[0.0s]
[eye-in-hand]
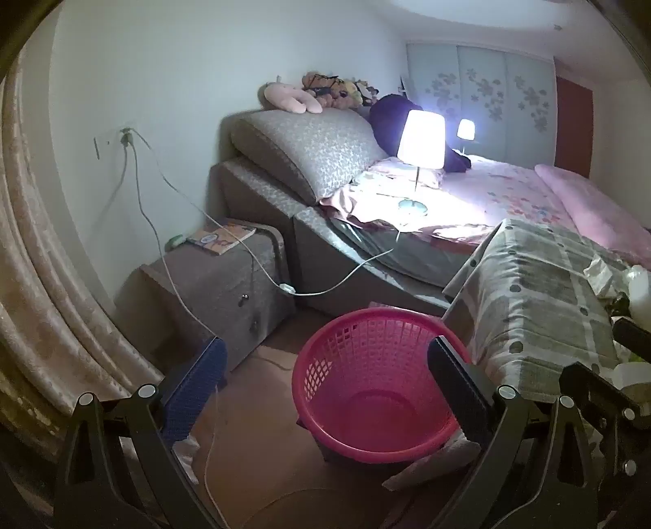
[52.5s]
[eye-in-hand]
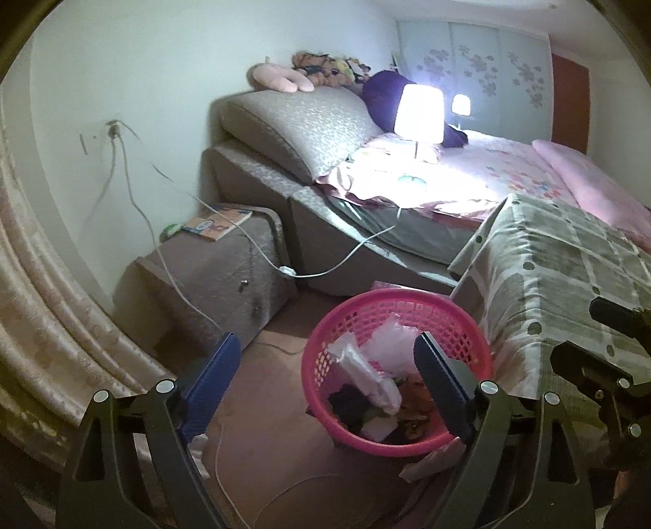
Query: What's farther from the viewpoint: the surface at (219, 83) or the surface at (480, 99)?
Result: surface at (480, 99)
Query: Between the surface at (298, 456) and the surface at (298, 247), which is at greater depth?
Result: surface at (298, 247)
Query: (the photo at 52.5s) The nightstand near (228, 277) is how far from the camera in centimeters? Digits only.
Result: 75.3
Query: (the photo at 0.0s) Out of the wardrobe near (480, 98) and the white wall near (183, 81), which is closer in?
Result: white wall
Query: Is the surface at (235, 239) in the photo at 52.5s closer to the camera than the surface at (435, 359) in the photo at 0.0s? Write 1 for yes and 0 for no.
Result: 0
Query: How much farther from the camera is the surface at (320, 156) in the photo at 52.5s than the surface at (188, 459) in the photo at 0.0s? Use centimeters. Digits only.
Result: 33.6
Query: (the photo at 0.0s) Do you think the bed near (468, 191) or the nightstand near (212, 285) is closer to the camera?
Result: nightstand
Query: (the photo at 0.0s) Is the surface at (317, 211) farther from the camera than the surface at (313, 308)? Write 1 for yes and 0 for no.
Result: 0
